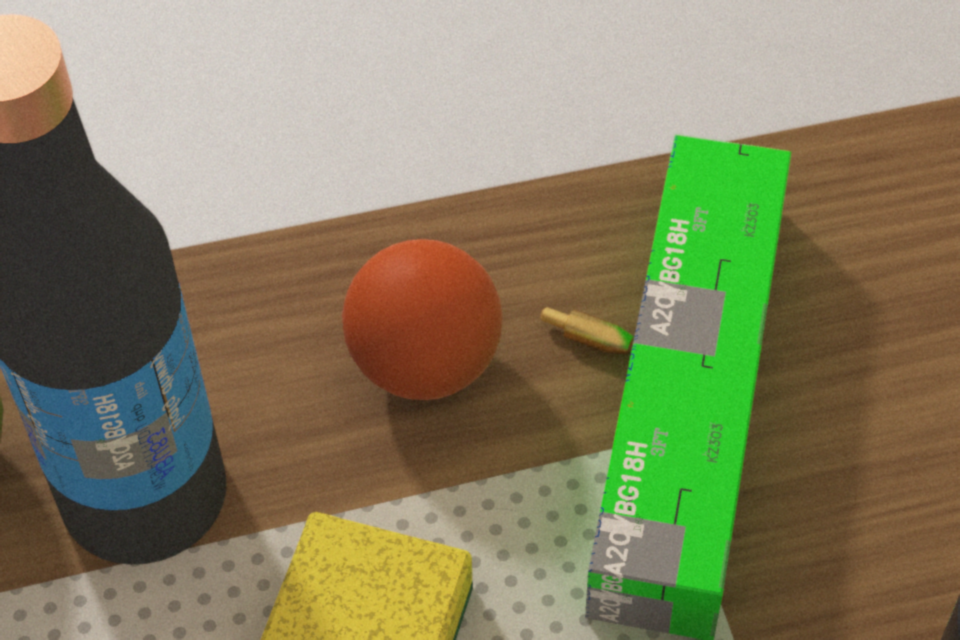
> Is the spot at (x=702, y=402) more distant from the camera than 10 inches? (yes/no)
yes
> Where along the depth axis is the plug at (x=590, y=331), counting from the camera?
The camera sees the plug at (x=590, y=331) at a depth of 28.9 inches.
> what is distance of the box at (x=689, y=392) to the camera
The image puts the box at (x=689, y=392) at a depth of 27.0 inches.
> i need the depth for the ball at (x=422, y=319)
The ball at (x=422, y=319) appears at a camera distance of 27.0 inches.
